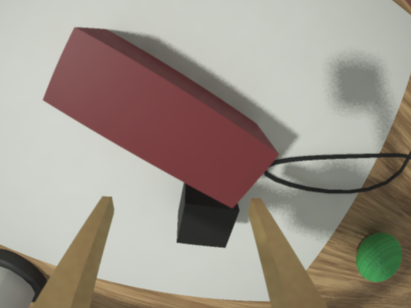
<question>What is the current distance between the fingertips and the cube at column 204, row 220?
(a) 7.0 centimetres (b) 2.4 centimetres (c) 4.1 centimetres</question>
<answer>c</answer>
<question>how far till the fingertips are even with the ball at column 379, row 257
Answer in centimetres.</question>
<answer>1.2 centimetres</answer>
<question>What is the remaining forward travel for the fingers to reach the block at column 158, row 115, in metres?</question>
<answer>0.013 metres</answer>
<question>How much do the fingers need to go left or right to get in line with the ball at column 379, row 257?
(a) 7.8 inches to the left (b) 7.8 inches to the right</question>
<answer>b</answer>
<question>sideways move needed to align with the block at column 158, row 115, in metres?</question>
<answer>0.011 metres to the left</answer>
